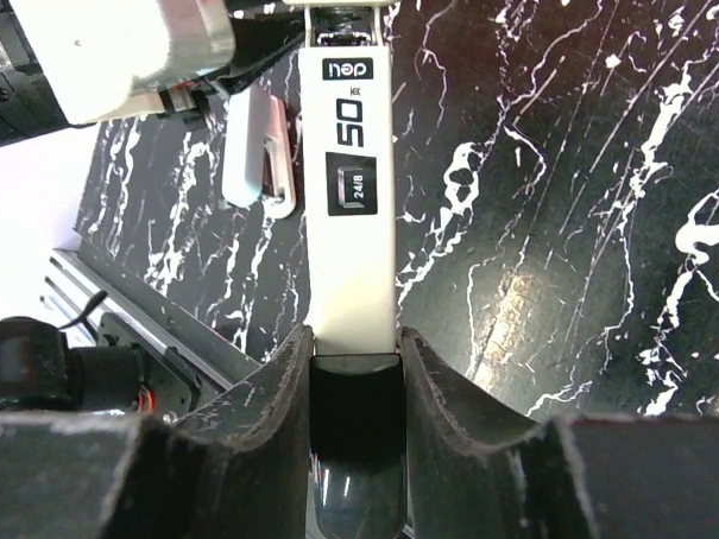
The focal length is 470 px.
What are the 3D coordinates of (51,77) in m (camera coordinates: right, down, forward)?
(-0.078, -0.049, 0.119)

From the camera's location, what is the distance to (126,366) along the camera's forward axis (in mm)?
445

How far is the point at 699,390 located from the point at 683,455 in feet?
0.710

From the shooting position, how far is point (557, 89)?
256 millimetres

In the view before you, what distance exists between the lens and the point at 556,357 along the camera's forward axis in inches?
9.43

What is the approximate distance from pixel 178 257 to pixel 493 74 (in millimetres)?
337

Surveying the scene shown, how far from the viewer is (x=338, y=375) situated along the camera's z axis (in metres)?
0.126

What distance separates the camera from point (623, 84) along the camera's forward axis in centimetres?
23.6

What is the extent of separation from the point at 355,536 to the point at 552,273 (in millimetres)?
172

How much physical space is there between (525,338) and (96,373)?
1.237 feet

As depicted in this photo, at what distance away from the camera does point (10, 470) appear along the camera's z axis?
0.032 meters

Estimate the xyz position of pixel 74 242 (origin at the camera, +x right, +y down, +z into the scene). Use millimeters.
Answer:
(-390, -36, 639)

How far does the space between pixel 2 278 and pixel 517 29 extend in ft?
2.314

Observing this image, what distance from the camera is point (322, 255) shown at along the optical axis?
4.88 inches

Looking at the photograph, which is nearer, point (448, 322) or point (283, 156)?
point (448, 322)

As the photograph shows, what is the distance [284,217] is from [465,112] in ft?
0.538

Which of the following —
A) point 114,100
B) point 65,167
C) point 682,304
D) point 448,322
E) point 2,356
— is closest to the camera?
point 114,100

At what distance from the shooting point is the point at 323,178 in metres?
0.120

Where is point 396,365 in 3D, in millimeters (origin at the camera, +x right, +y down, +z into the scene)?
(10, 26, 128)

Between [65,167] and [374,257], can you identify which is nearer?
[374,257]

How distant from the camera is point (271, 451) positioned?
6.4 centimetres

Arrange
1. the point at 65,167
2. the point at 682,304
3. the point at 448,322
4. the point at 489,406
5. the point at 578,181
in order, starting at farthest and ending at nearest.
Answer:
the point at 65,167 > the point at 448,322 > the point at 578,181 > the point at 682,304 > the point at 489,406

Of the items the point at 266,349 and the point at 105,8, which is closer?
the point at 105,8
